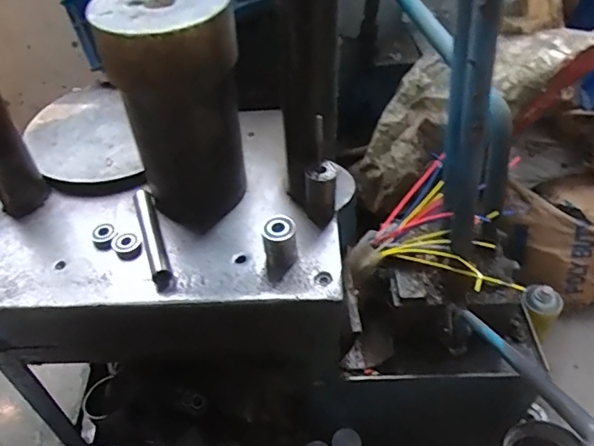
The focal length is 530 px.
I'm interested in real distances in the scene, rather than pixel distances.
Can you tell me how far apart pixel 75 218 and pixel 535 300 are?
0.744 metres

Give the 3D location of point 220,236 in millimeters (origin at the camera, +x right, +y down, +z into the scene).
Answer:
(-97, 17, 659)

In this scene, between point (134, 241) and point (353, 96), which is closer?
point (134, 241)

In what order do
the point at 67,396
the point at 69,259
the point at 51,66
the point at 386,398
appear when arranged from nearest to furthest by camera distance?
the point at 69,259
the point at 386,398
the point at 67,396
the point at 51,66

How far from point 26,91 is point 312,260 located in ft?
3.096

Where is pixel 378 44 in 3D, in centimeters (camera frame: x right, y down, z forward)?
(14.9, -32.8, 100.1)

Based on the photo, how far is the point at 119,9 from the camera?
0.540 metres

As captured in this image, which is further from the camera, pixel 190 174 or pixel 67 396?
pixel 67 396

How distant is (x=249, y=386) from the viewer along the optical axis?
33.88 inches

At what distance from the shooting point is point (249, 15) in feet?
2.639

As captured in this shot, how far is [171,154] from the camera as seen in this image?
0.625 meters

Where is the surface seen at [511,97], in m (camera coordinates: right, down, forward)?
(0.281, -0.165, 0.721)

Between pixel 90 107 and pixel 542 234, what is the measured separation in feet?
2.741

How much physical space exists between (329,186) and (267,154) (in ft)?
0.582

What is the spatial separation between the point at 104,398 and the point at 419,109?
67.6 cm

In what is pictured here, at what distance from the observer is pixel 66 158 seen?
0.741 m

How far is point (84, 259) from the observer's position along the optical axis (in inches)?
25.07

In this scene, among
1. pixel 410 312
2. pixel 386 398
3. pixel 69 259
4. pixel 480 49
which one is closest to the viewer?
pixel 480 49

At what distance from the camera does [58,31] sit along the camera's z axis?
3.913 feet

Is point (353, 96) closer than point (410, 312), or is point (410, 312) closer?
point (410, 312)

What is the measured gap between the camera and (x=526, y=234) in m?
1.032

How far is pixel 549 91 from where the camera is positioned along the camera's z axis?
720 mm

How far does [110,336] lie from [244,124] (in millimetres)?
369
